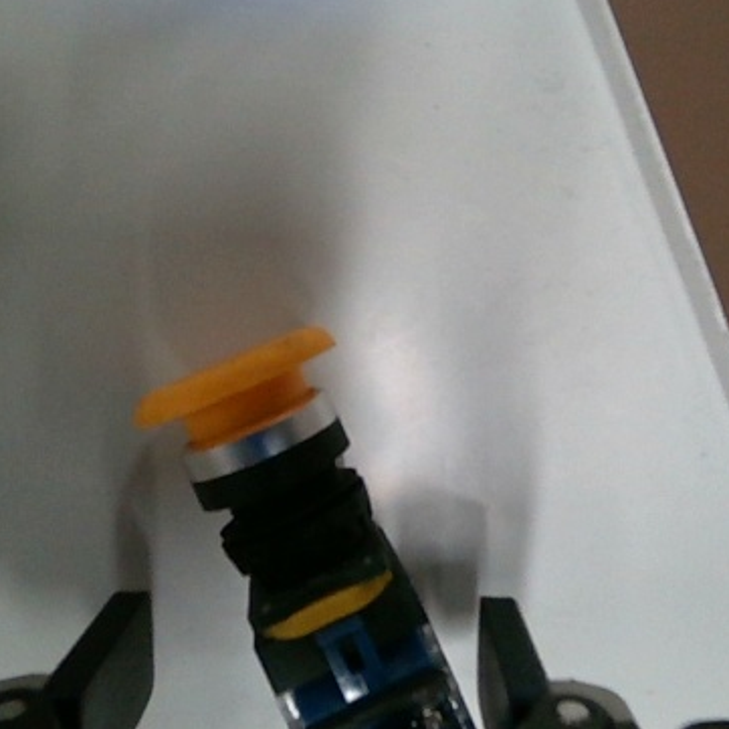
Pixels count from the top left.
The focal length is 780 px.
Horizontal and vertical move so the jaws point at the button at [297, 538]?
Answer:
left 0.1 inches and up 1.2 inches
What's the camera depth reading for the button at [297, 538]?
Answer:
5.2 inches
